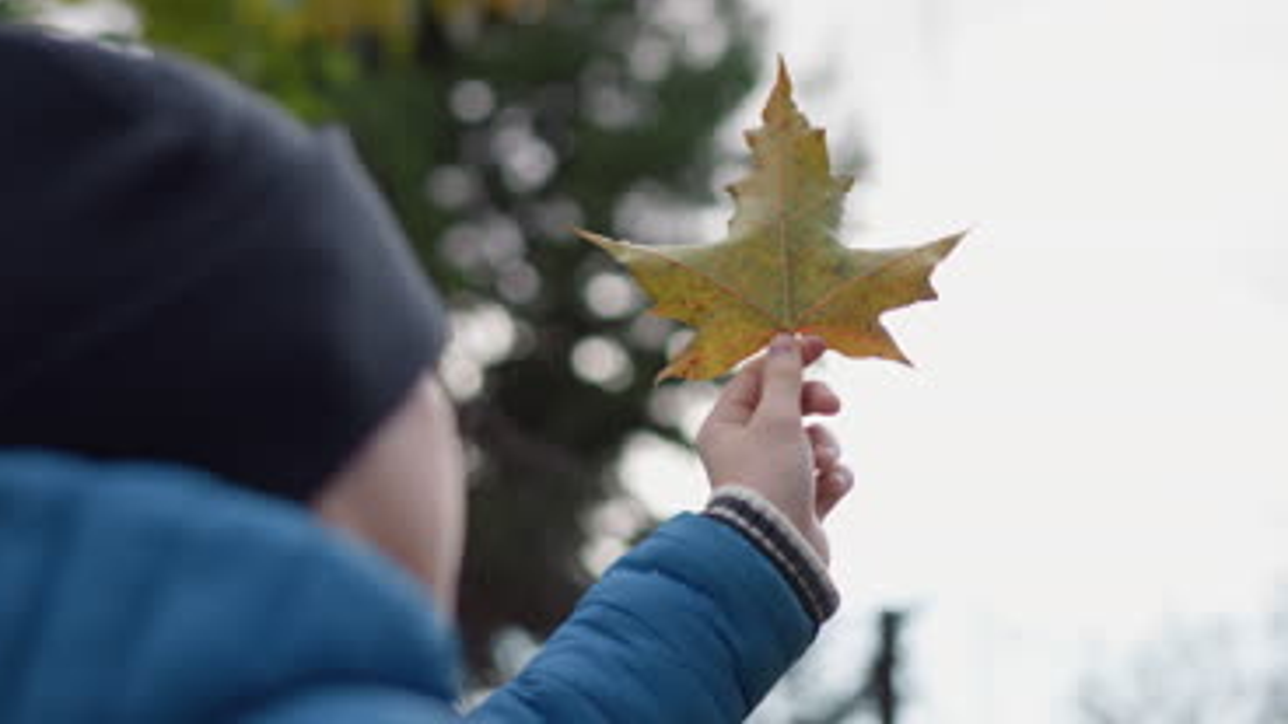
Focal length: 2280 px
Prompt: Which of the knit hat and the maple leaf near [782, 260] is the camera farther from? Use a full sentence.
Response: In this photo, of the knit hat and the maple leaf near [782, 260], the more distant one is the maple leaf.

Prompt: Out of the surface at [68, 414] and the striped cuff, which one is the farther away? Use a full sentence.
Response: From the camera's viewpoint, the farther of the surface at [68, 414] and the striped cuff is the striped cuff.

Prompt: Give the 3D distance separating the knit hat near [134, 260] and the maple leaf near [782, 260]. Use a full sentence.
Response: The direct distance between the knit hat near [134, 260] and the maple leaf near [782, 260] works out to 341 millimeters.

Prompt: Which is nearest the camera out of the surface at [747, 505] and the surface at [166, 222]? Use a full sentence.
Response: Between the surface at [747, 505] and the surface at [166, 222], the one closer to the camera is the surface at [166, 222].

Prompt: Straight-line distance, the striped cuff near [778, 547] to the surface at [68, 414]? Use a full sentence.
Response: The segment joining the striped cuff near [778, 547] and the surface at [68, 414] has a length of 345 millimeters.

